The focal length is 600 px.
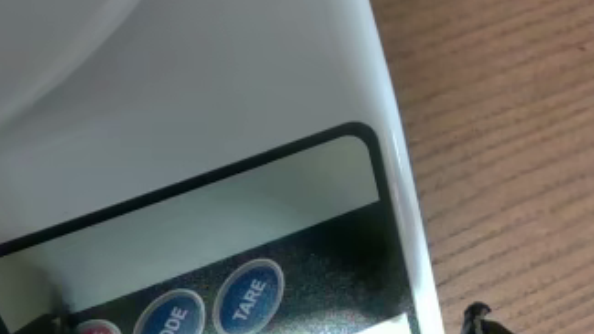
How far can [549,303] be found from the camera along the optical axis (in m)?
0.142

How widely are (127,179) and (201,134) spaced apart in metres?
0.013

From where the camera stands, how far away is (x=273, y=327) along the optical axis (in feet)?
0.344

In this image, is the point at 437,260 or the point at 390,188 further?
the point at 437,260

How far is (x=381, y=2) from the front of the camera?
0.119 metres

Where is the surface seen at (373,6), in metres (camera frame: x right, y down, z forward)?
(0.015, -0.032, 0.119)

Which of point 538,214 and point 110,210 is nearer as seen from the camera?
point 110,210

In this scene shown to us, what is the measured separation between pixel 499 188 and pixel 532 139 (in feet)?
0.043

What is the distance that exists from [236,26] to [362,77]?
0.074 ft

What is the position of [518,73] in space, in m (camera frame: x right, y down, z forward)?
(0.048, -0.020, 0.130)

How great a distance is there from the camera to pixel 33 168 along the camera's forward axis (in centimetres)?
8.6

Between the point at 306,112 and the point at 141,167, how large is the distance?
27mm

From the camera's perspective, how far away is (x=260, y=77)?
9.3cm

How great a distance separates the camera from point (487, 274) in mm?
136

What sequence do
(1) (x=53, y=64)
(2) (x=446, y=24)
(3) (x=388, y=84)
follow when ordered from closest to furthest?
(1) (x=53, y=64)
(3) (x=388, y=84)
(2) (x=446, y=24)

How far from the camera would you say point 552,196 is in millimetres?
137

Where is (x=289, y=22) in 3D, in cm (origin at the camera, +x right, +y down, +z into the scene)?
(-0.1, -2.3, 9.2)

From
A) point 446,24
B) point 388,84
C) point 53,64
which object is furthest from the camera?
point 446,24

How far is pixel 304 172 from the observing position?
99 millimetres

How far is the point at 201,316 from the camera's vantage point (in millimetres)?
100

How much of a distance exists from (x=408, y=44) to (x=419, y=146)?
0.021 metres

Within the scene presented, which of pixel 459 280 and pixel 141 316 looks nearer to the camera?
pixel 141 316
